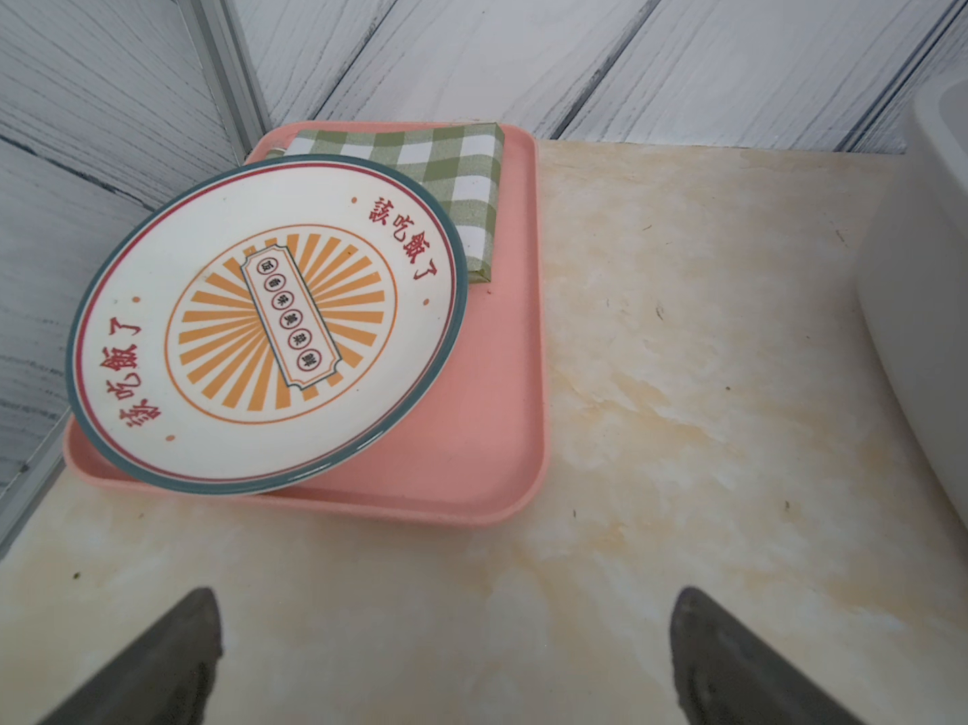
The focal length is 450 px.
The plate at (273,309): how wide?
195 mm.
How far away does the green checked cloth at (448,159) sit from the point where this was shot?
324 mm.
